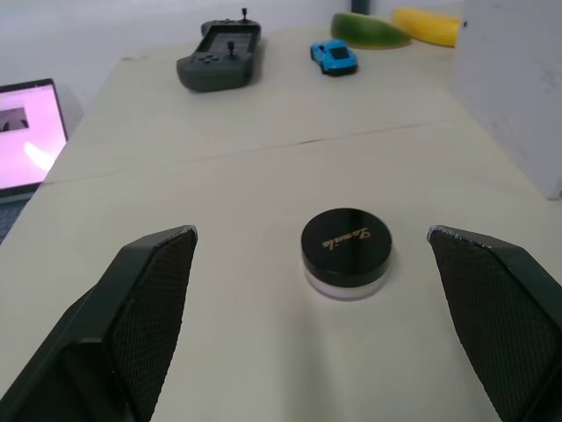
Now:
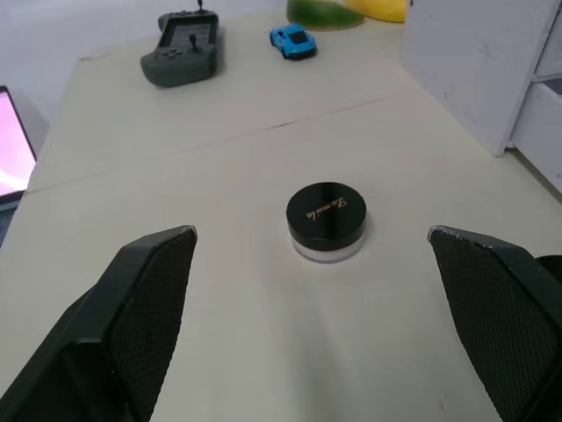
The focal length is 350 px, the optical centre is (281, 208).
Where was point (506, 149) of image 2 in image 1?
[561, 192]
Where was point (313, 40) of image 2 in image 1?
[354, 57]
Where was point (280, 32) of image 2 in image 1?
[321, 47]
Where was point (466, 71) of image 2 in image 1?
[522, 101]
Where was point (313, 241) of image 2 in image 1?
[328, 274]
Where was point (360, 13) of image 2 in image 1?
[407, 34]
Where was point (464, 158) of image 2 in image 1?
[511, 198]
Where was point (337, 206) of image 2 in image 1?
[359, 236]
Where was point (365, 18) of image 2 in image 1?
[412, 39]
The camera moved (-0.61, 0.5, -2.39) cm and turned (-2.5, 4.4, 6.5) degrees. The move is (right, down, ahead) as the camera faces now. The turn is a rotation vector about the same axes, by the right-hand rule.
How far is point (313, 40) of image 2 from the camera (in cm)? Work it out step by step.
Same point in image 1: (354, 57)
Lens distortion: small
With the camera's turn undone = (354, 57) rotated by (2.5, -4.4, -6.5) degrees = (309, 34)
Disparity in y = 34 - 40 = -6 px, too small to triangulate
Estimated depth ≈ 44.1 cm
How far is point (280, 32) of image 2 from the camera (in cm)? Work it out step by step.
Same point in image 1: (321, 47)
Lens distortion: small
With the camera's turn undone = (321, 47) rotated by (2.5, -4.4, -6.5) degrees = (275, 27)
Disparity in x = 275 - 280 = -5 px, too small to triangulate
Estimated depth ≈ 46.9 cm
